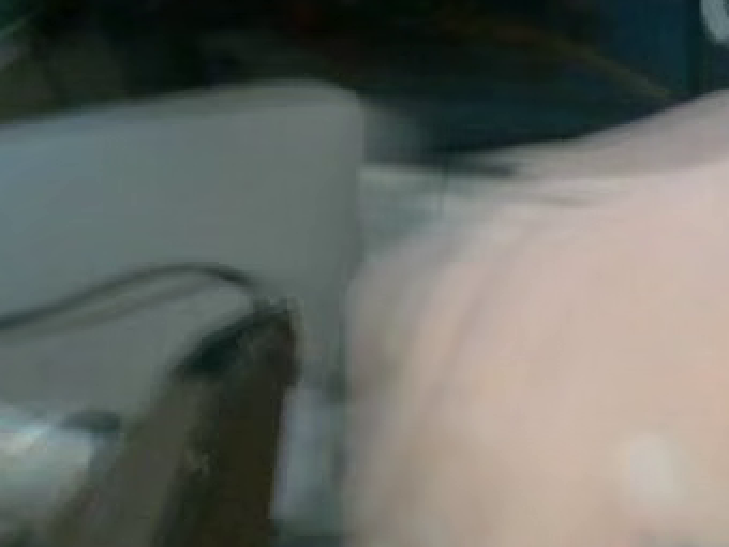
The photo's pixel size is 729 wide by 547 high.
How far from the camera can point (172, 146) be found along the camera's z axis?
3.019 ft

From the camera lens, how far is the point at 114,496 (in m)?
0.080

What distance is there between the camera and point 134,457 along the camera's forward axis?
0.268 feet

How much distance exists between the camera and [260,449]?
96 mm

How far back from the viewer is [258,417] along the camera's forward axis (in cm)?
9.5

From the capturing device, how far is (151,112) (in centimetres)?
96.0
